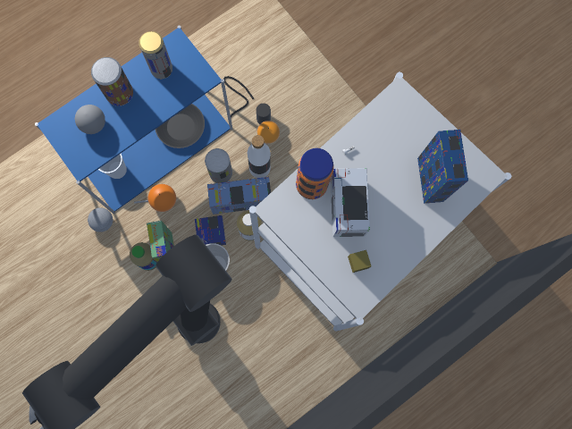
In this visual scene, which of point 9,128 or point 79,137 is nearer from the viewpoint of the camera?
point 79,137

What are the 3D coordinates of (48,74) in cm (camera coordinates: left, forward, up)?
(105.5, 263.9, 62.2)

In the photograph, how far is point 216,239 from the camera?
1631mm

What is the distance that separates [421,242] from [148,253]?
704mm

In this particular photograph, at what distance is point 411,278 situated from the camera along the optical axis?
164.8cm

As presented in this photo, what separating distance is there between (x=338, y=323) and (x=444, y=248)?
14.24 inches

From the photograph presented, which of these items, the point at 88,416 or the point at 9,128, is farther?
the point at 9,128

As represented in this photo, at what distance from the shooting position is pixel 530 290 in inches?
42.16

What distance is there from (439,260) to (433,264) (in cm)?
1.8

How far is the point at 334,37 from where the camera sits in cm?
270.5

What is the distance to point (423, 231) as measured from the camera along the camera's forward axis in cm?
121.3

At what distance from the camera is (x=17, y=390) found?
1561mm

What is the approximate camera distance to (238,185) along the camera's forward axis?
1.595 meters

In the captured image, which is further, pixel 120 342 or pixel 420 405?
pixel 420 405

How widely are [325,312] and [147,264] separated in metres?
0.487

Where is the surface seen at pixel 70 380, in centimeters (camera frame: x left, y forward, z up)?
(34.5, 95.1, -26.5)

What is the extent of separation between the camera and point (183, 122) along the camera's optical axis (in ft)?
5.638
